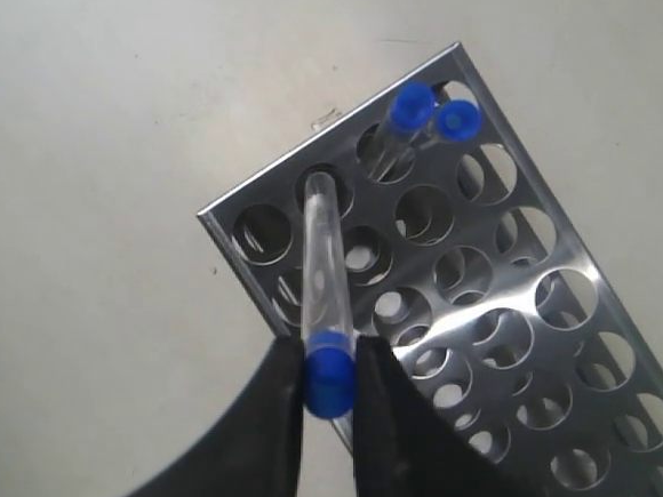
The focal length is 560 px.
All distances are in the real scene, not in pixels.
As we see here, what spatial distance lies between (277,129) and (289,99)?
0.052ft

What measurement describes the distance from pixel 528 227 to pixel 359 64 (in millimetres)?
125

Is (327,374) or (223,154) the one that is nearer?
(327,374)

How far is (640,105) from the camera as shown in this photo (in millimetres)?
279

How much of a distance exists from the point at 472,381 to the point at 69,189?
0.668 ft

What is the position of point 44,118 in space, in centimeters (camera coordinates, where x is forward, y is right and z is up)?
(26.9, -13.7, 6.2)

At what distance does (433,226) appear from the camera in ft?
0.655

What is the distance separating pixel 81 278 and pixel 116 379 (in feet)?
0.171

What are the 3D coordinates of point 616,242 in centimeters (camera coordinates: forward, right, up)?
(28.4, 14.3, 0.3)

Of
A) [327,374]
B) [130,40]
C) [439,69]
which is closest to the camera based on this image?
[327,374]

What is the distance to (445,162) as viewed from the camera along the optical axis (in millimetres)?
193

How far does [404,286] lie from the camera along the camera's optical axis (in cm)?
19.7

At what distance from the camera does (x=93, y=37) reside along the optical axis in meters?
0.268

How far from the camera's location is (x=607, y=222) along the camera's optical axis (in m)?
0.283

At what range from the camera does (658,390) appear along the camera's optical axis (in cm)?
20.0

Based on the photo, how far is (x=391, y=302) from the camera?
20.1cm

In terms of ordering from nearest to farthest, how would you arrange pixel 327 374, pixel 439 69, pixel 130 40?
pixel 327 374, pixel 439 69, pixel 130 40

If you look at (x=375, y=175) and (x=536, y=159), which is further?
(x=536, y=159)

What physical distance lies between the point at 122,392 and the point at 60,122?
0.133 m

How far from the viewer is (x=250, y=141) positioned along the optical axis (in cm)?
27.3

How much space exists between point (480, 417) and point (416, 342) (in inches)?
1.41

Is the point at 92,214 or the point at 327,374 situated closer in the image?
the point at 327,374

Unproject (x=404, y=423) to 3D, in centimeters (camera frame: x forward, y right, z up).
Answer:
(8.4, 1.1, -2.6)
